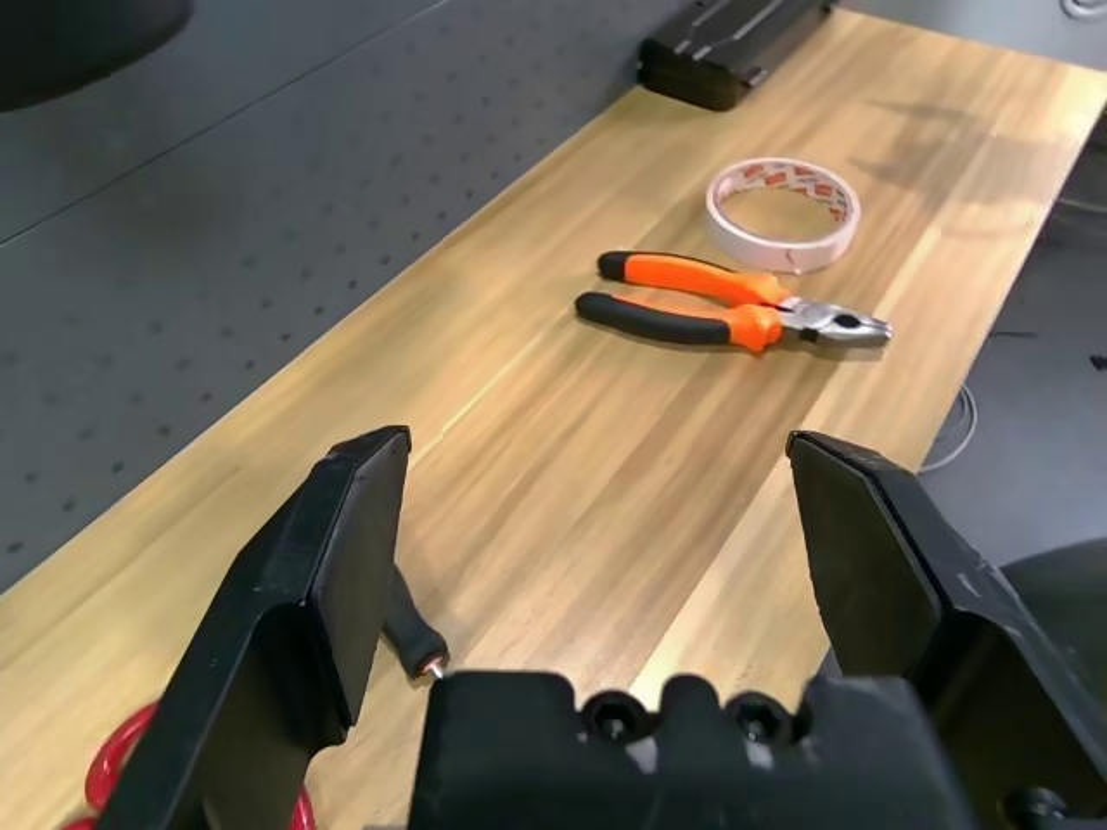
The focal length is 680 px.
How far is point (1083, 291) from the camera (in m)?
1.179
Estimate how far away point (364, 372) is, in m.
0.355
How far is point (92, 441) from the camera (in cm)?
29.1
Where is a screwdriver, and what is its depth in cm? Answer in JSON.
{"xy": [421, 649], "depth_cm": 25.6}
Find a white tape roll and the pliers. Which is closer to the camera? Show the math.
White tape roll: at (782, 173), depth ~ 42.7 cm
Pliers: at (763, 312), depth ~ 33.9 cm
Compare the depths: 33.9 < 42.7
Closer: pliers
